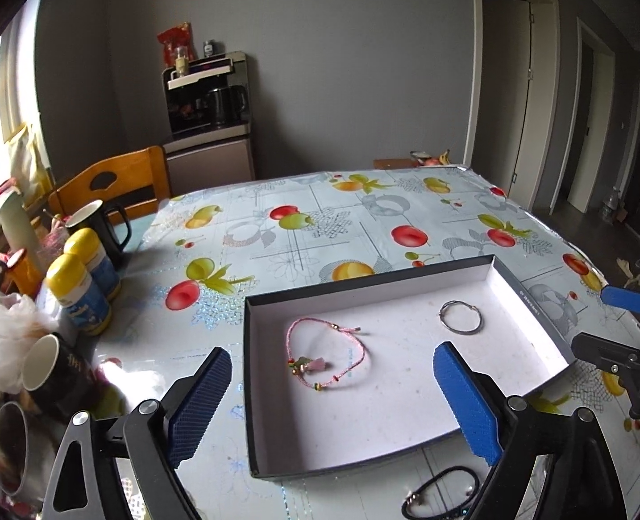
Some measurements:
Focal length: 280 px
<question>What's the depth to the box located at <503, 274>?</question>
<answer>27.4 cm from the camera.</answer>
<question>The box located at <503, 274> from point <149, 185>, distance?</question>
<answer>Best guess: 76.0 cm.</answer>
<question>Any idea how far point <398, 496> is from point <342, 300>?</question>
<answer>That's roughly 19.7 cm.</answer>
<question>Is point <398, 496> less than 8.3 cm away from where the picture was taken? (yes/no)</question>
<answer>no</answer>
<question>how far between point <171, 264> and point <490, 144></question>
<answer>~231.5 cm</answer>
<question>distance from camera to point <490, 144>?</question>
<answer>Depth: 176.8 cm.</answer>
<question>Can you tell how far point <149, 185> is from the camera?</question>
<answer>Point <149, 185> sits about 59.3 cm away.</answer>
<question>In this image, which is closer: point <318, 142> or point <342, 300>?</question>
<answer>Point <342, 300> is closer.</answer>
